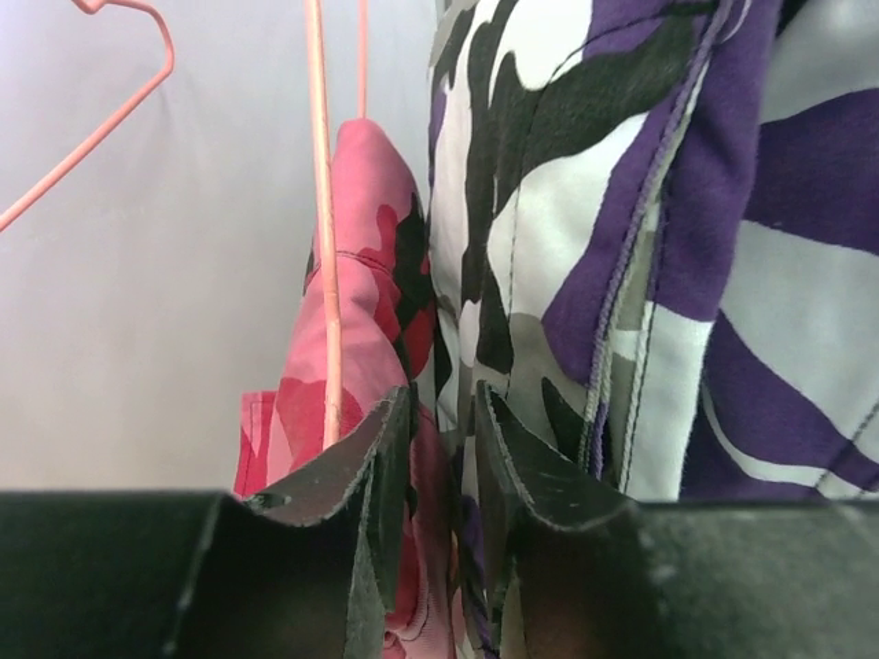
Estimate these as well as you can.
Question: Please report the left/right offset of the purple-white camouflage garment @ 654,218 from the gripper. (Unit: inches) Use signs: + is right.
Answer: 1.4

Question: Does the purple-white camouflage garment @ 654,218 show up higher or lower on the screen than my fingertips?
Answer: higher

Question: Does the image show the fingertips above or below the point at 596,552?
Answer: above

